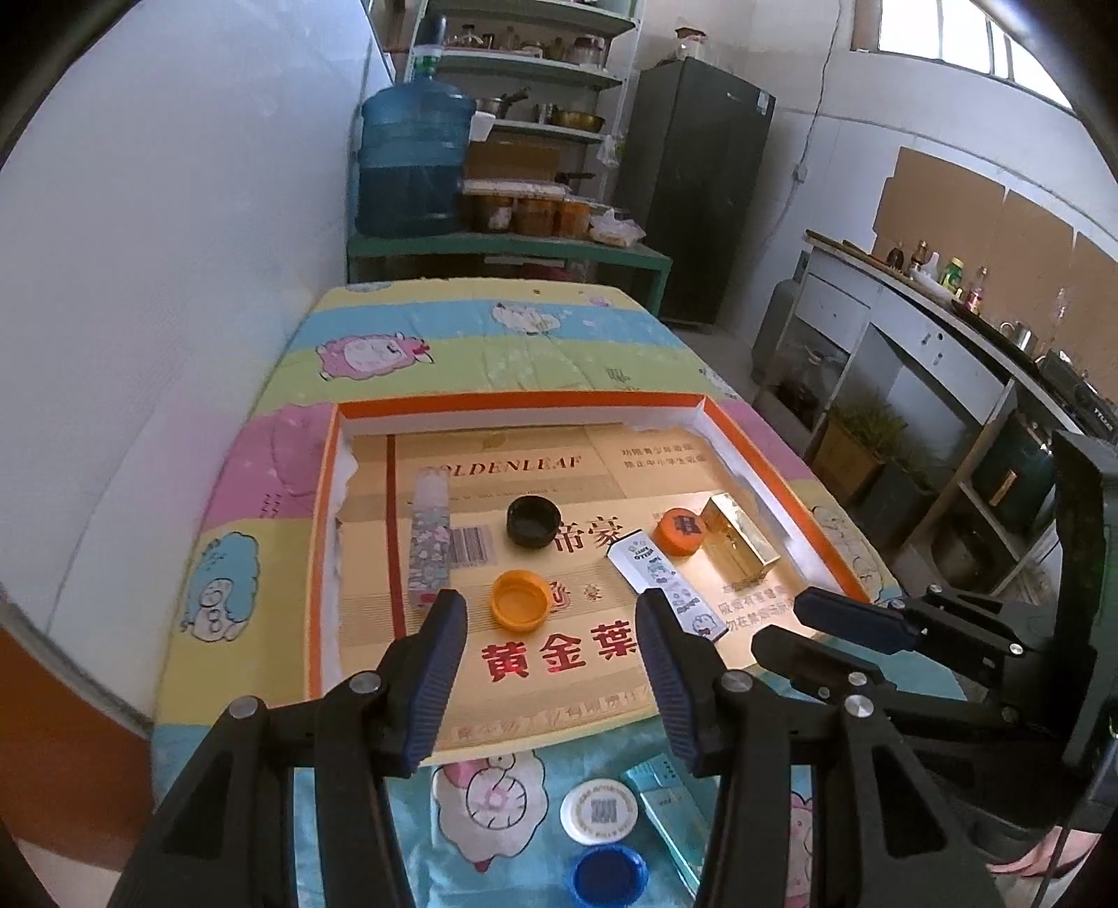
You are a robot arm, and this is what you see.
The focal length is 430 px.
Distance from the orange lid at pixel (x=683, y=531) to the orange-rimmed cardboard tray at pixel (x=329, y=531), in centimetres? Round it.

Roughly 20 centimetres

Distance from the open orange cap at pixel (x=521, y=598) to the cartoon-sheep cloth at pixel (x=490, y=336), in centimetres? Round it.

Roughly 33 centimetres

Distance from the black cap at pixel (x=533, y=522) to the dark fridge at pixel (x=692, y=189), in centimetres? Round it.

Roughly 210 centimetres

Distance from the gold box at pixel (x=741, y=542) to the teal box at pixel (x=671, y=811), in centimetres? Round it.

Roughly 17 centimetres

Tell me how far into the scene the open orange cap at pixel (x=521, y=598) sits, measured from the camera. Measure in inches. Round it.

Roughly 8 inches

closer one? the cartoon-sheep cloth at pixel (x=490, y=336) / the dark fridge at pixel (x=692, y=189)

The cartoon-sheep cloth

